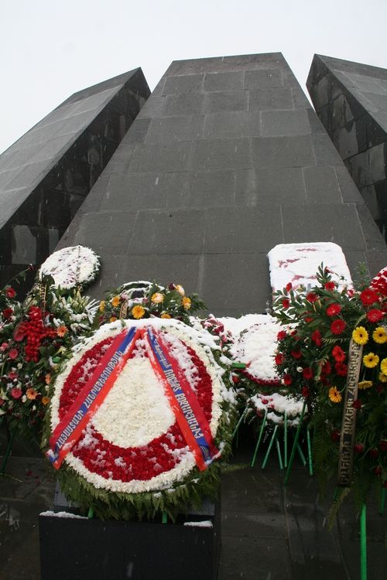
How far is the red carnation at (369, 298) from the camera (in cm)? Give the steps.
Edge pixels: (359, 297), (378, 297)
Physical size ≈ 8.1 cm
Size in pixels = 378 − 359 = 19 px
Focal length ≈ 520 px
Distance from the camera = focal length × physical size / size in pixels = 520 × 8.1 / 19 = 221.7 cm
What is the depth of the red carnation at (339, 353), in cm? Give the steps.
Edge pixels: (338, 345), (338, 362)
Physical size ≈ 7.0 cm
Size in pixels = 362 − 345 = 17 px
Distance from the camera = focal length × physical size / size in pixels = 520 × 7.0 / 17 = 214.1 cm
